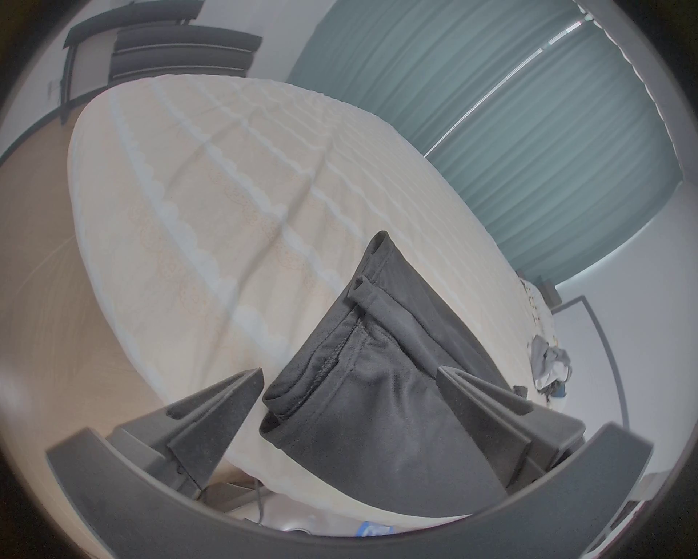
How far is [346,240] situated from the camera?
0.657 feet

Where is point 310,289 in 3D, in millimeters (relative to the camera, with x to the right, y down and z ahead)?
(-30, 8, 149)

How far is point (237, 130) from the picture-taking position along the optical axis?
18.2 cm

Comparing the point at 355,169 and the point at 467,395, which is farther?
the point at 355,169

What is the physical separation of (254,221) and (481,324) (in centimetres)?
39.0

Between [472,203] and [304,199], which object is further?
[472,203]

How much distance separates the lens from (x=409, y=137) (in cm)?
126.7

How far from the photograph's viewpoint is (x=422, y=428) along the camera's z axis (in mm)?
131

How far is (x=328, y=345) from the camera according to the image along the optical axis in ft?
0.418

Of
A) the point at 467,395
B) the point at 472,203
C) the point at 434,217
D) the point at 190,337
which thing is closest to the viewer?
the point at 467,395

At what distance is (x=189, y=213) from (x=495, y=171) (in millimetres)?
1771

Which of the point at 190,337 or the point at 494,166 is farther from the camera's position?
the point at 494,166

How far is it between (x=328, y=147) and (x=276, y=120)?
102 mm

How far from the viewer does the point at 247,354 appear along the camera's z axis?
10.2 cm

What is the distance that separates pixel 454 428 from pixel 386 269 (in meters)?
0.183

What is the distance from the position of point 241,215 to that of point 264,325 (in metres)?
0.092

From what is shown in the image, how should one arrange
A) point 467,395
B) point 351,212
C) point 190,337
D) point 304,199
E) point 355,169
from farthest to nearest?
point 355,169 → point 351,212 → point 304,199 → point 190,337 → point 467,395

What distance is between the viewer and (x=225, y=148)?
16.0 centimetres

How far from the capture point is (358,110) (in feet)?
2.303

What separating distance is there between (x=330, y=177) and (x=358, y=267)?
143mm

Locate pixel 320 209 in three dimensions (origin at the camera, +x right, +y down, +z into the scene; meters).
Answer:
(-0.030, -0.077, 0.199)

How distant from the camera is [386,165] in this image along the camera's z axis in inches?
16.42

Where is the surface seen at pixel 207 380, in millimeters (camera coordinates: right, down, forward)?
(-80, 57, 84)
